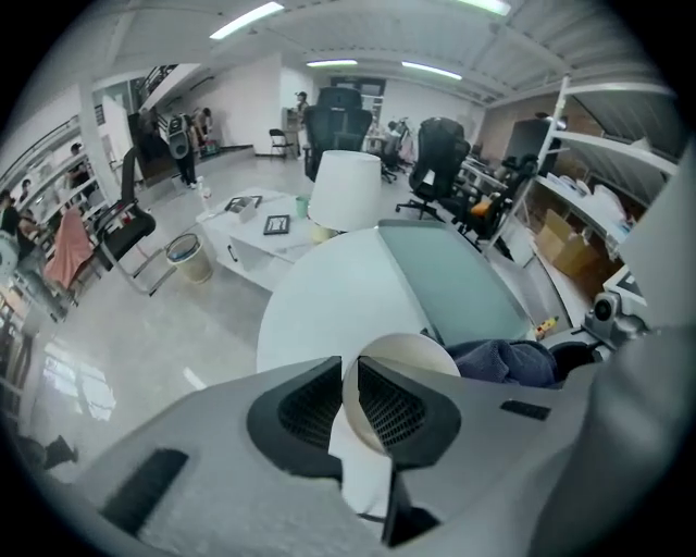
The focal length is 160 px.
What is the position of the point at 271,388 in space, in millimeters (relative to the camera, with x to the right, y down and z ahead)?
(-34, 50, 61)

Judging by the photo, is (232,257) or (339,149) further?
(339,149)

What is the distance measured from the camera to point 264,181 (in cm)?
231.5

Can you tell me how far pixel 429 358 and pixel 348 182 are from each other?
36.8 cm

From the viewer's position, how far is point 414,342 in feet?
0.40

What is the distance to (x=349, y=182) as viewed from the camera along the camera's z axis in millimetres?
344

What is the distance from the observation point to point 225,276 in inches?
38.61

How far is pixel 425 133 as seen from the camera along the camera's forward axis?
3.609 ft

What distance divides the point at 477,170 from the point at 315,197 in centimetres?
297.5

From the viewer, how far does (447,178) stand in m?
1.32

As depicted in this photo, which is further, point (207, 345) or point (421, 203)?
point (421, 203)

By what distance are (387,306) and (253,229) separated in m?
0.72

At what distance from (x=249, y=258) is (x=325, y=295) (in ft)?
2.89

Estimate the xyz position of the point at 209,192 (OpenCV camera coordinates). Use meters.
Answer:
(-0.723, -0.443, 0.652)

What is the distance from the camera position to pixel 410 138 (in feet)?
7.40

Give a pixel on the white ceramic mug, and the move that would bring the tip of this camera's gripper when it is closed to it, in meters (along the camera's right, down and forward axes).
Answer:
(407,350), offset (0.041, 0.008, 0.013)

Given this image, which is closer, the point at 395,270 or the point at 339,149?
the point at 395,270

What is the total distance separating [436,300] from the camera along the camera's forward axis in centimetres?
25.0
